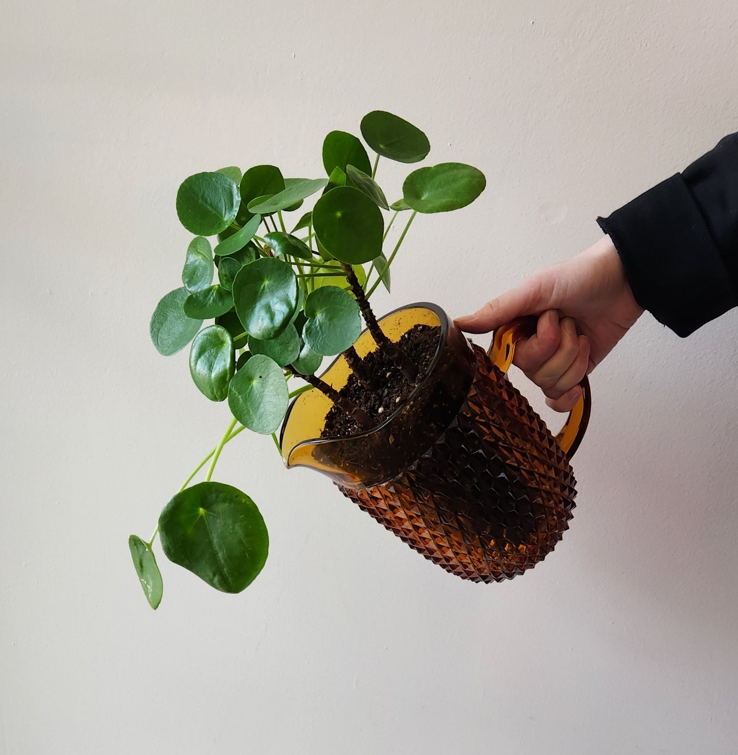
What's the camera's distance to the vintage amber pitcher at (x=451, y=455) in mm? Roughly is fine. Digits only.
738

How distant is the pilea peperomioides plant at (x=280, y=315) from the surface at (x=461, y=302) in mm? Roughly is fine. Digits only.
438

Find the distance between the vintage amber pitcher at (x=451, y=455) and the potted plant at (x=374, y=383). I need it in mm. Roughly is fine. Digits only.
91

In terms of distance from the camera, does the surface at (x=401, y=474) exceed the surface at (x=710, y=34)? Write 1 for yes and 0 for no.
0

